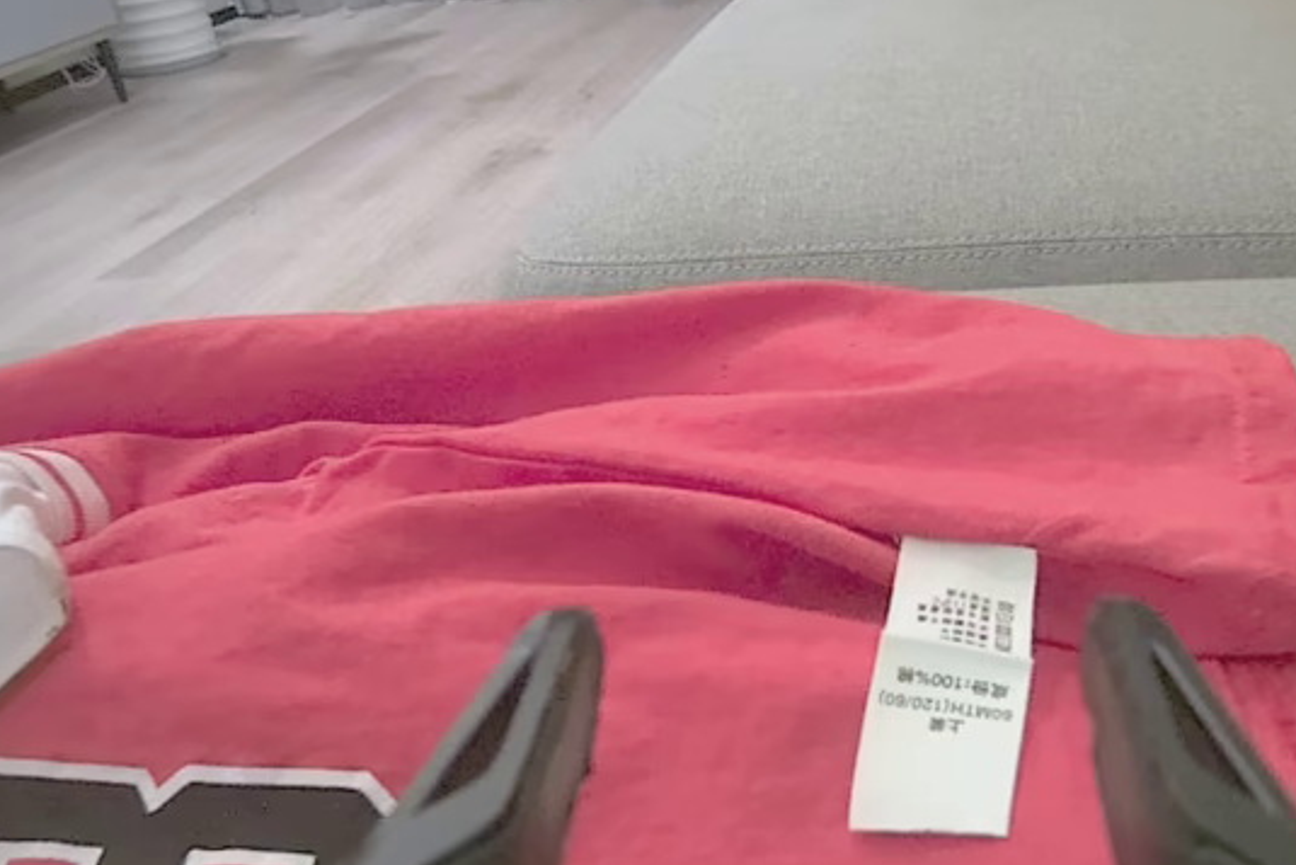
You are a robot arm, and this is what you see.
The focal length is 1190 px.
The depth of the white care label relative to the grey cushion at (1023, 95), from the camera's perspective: closer.
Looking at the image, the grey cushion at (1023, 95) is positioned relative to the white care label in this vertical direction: up.
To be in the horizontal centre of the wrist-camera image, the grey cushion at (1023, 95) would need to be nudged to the left.
